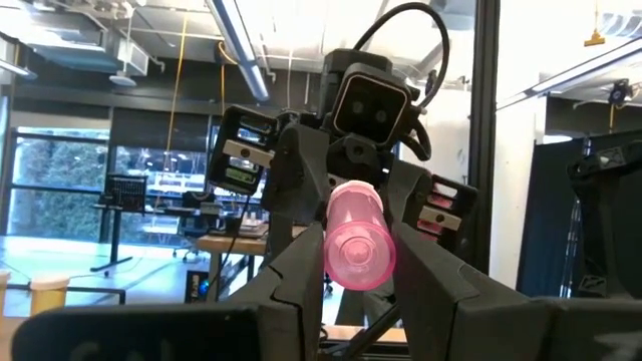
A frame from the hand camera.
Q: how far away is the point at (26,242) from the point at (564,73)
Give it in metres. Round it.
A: 6.2 metres.
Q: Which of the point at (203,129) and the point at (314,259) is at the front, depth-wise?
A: The point at (314,259).
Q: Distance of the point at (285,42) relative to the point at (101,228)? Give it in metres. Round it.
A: 3.1 metres.
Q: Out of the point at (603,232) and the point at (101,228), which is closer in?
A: The point at (603,232).
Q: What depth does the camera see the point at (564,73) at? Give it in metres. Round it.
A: 3.1 metres.
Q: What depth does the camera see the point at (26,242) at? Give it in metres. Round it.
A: 3.8 metres.
